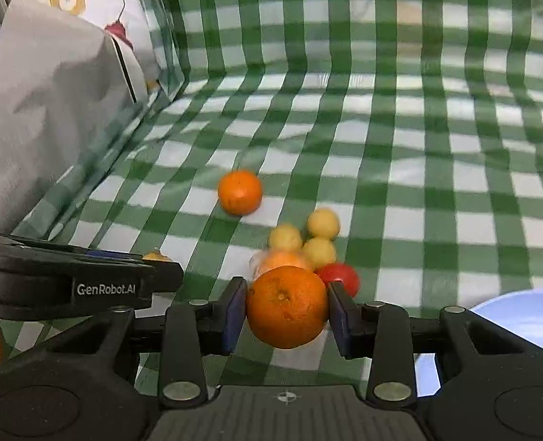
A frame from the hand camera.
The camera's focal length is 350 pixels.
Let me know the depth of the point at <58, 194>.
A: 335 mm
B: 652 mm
A
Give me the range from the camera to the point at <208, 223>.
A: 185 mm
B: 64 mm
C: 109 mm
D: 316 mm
D
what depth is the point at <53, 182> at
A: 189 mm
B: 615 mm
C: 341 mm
C
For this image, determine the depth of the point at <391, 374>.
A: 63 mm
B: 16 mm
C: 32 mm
A
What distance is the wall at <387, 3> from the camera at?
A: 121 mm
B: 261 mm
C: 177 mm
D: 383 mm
D
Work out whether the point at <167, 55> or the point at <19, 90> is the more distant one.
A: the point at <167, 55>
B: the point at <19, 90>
A
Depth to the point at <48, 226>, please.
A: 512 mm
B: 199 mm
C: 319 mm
C
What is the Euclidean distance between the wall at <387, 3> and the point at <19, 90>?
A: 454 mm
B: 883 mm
A
